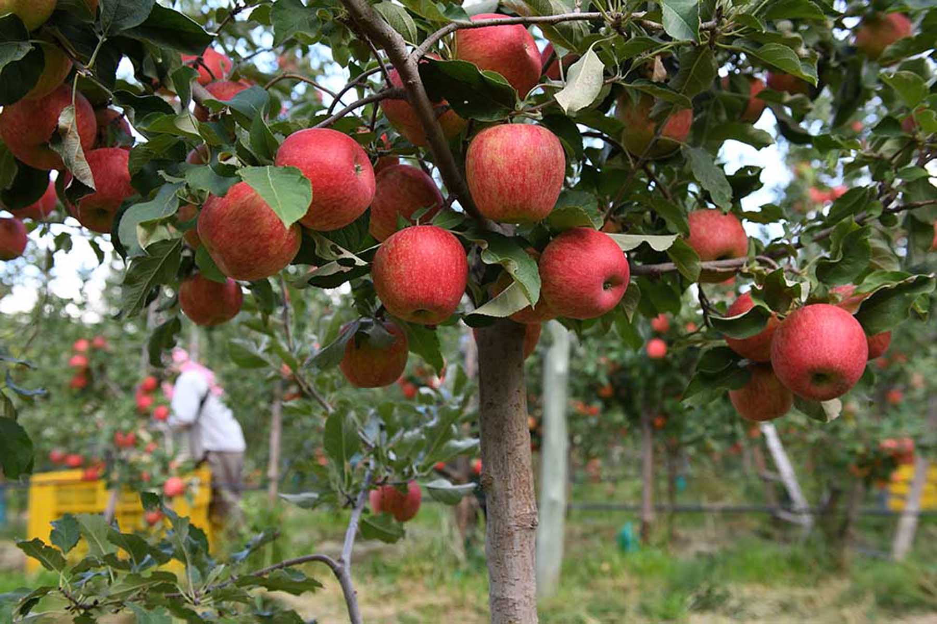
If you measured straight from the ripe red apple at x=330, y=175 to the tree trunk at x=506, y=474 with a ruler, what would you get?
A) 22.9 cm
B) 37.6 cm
B
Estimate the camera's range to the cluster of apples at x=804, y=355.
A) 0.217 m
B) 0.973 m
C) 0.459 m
B
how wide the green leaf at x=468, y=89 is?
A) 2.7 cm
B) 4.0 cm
B
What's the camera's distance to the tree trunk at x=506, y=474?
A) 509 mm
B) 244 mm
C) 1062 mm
C
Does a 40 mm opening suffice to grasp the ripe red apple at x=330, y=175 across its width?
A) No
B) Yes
A
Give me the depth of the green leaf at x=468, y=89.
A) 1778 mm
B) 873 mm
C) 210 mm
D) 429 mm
B
